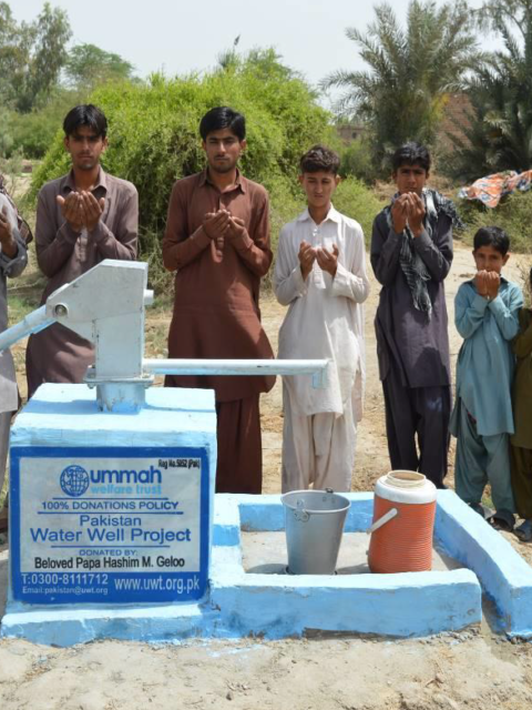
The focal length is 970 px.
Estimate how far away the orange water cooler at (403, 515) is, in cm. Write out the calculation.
Edge pixels: (406, 470), (398, 573)
Physical size: about 33.6 cm
Size in pixels = sqrt((406 - 398)^2 + (573 - 470)^2) = 103 px
Depth = focal length * physical size / size in pixels = 970 * 33.6 / 103 = 316.4 cm
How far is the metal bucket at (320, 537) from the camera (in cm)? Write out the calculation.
Edge pixels: (315, 490), (315, 574)
Physical size: about 27.3 cm
Size in pixels = 574 - 490 = 84 px
Depth = focal length * physical size / size in pixels = 970 * 27.3 / 84 = 315.2 cm
